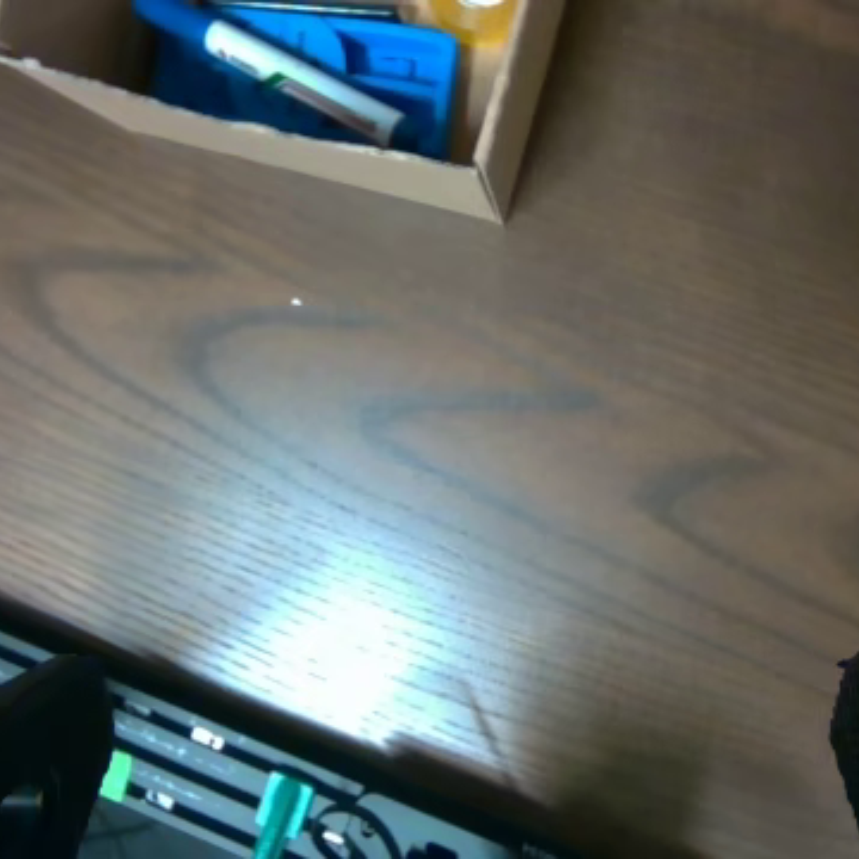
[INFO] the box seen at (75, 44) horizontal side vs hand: left
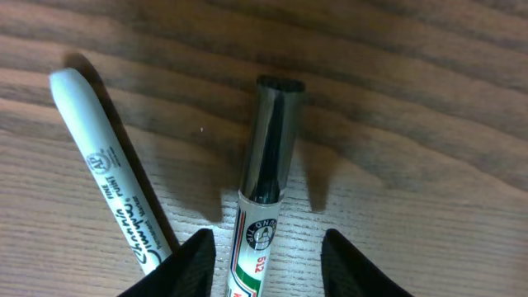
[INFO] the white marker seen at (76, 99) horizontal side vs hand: left
